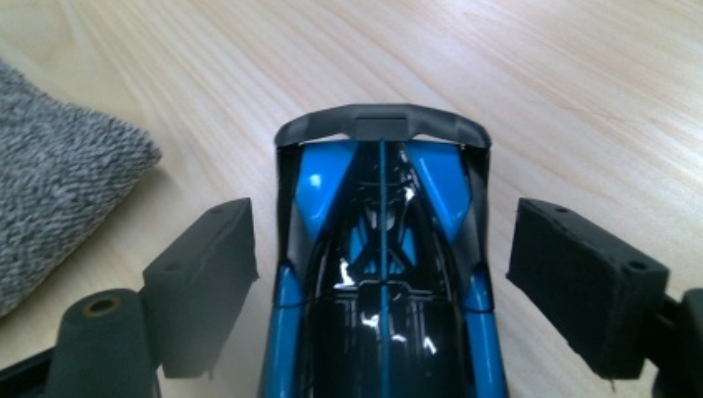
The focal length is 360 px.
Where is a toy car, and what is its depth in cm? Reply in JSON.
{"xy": [382, 332], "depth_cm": 8.6}
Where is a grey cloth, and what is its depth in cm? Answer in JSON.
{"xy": [77, 155], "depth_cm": 12.5}
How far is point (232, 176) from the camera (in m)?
0.15
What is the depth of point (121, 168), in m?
0.13
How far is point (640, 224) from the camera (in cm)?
13.3
